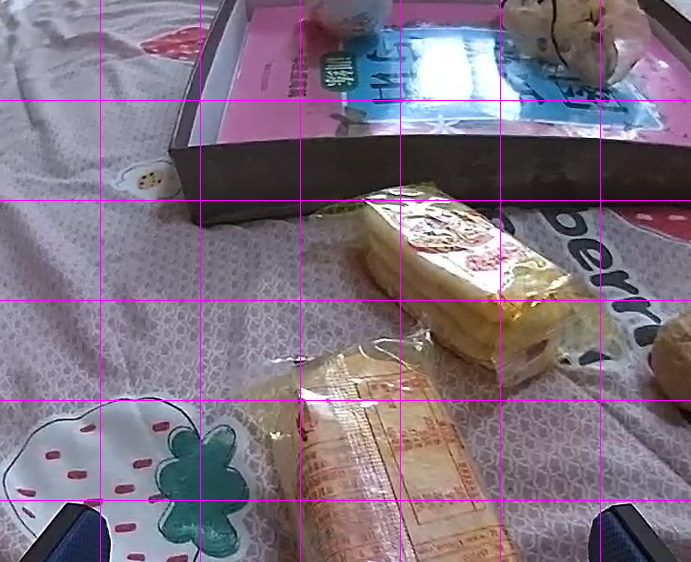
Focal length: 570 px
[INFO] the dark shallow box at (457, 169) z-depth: 217 mm
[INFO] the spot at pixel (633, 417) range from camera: 150 mm
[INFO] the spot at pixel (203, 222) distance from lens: 224 mm
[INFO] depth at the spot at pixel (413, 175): 218 mm
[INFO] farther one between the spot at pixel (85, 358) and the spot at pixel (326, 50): The spot at pixel (326, 50)
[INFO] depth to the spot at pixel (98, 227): 220 mm
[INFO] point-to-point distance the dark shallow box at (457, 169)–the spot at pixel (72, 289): 150 mm
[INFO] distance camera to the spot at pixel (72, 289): 193 mm
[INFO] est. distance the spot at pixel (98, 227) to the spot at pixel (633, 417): 208 mm
